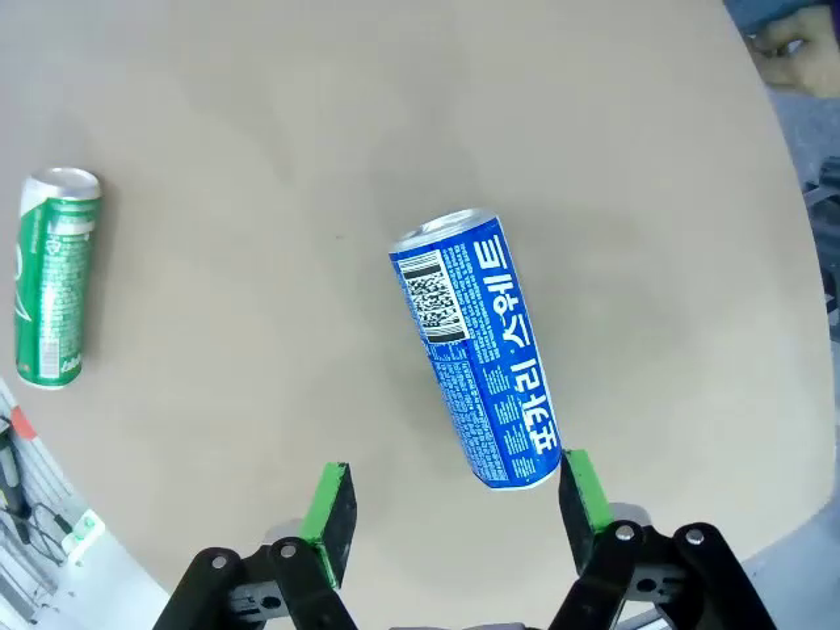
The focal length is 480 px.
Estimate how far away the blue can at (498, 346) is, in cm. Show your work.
True size ≈ 4.6 cm
Endpoints: (434, 369), (533, 335)
Size in pixels = √((533 - 434)² + (369 - 335)²) = 105 px
Depth = focal length × true size / size in pixels = 480 × 4.6 / 105 = 21.0 cm
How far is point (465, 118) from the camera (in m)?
0.205
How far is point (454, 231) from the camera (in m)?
0.181
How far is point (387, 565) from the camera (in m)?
0.298
